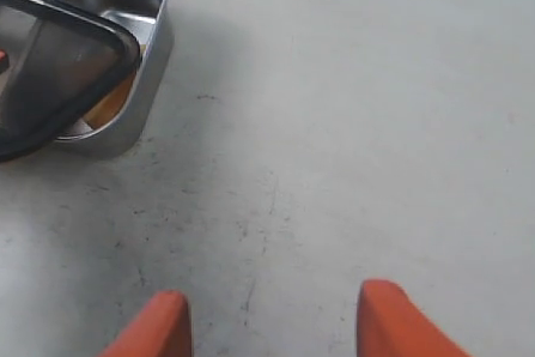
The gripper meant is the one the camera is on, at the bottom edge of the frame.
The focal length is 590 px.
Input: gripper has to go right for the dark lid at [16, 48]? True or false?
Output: false
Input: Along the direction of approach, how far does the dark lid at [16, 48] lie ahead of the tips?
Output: 0.276 m
